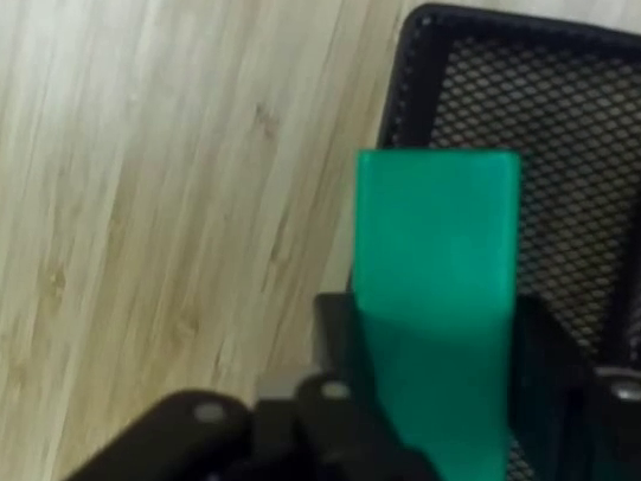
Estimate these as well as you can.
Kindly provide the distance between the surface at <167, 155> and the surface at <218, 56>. 32 millimeters
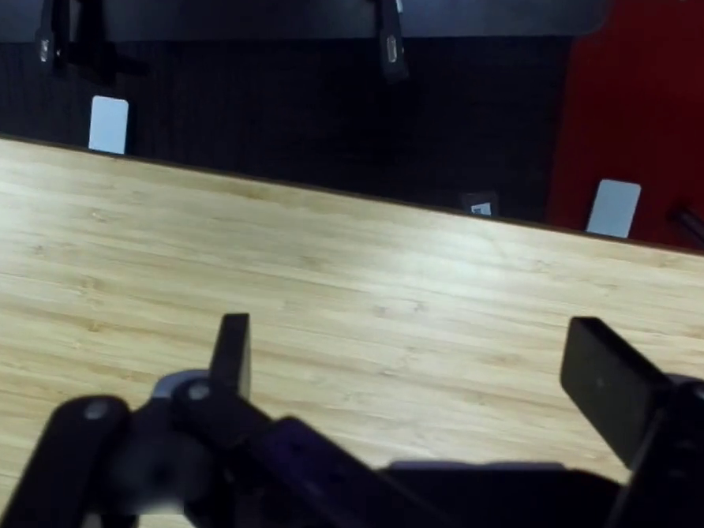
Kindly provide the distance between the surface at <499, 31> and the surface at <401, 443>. 347 millimeters
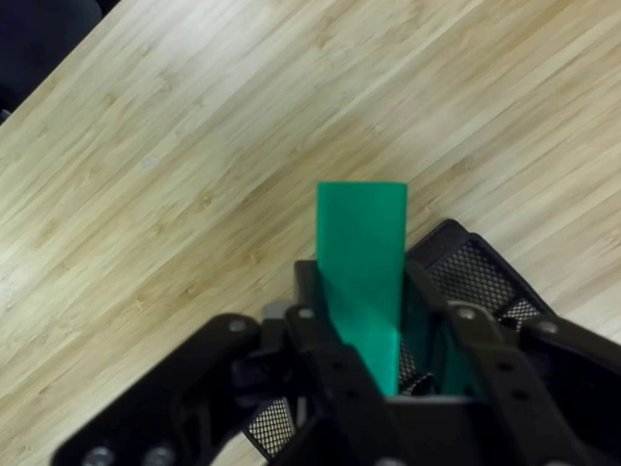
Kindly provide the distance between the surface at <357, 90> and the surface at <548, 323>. 180 millimeters
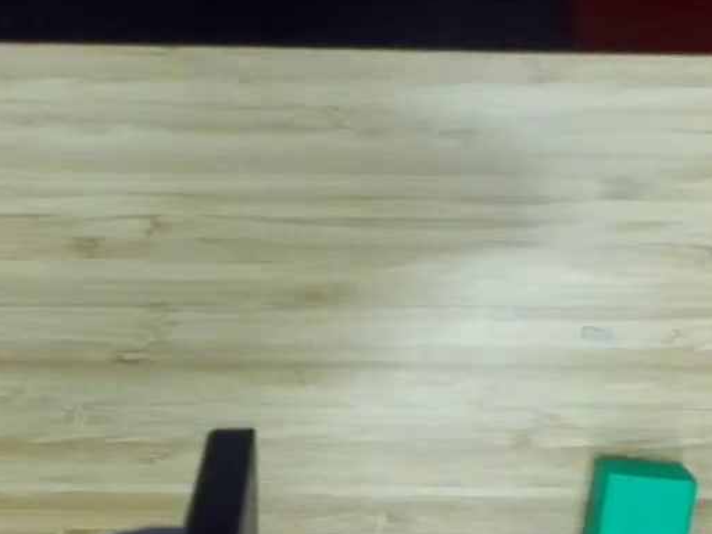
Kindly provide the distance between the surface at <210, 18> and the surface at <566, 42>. 430 millimeters
